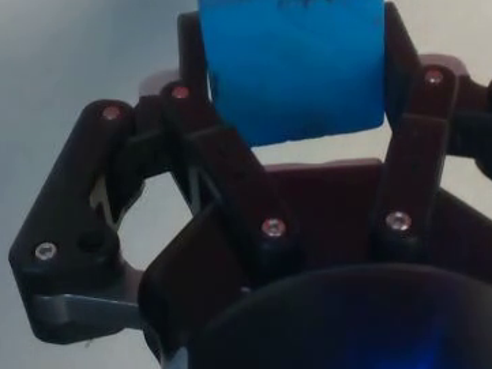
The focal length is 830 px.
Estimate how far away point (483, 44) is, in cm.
36.1
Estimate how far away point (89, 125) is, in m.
0.181
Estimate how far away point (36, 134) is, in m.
0.370
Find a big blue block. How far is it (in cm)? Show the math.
Location: (315, 46)
Edges: (205, 42), (381, 14)
Apparent size = sqrt((381 - 205)**2 + (42 - 14)**2) = 178 px
Actual size ~ 4.1 cm
Distance from the camera = focal length * actual size / apparent size = 830 * 4.1 / 178 = 19.1 cm
